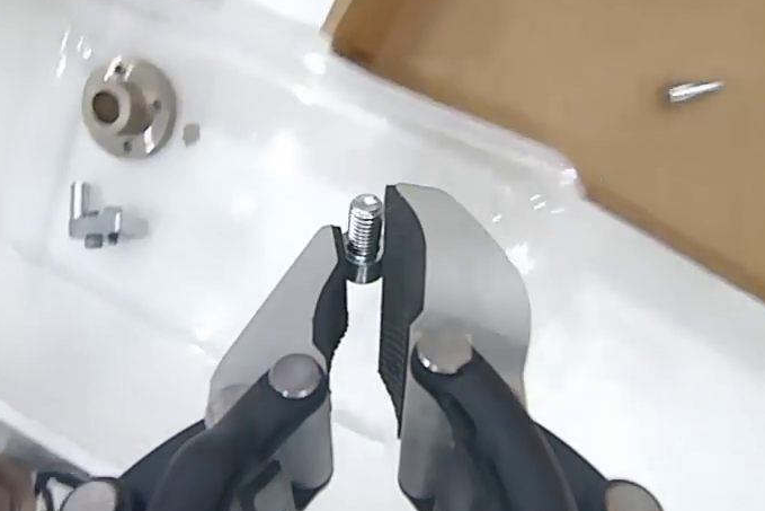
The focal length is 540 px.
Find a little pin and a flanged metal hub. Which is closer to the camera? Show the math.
Little pin: at (691, 91), depth ≈ 24.9 cm
Flanged metal hub: at (125, 103), depth ≈ 29.2 cm
Compare the depths: 24.9 < 29.2
Answer: little pin
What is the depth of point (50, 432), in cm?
36.3
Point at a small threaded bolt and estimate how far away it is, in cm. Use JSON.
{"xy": [363, 240], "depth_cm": 12.5}
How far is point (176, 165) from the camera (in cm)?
31.9
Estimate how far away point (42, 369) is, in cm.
35.9
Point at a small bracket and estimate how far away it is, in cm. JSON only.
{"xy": [95, 217], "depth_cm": 31.9}
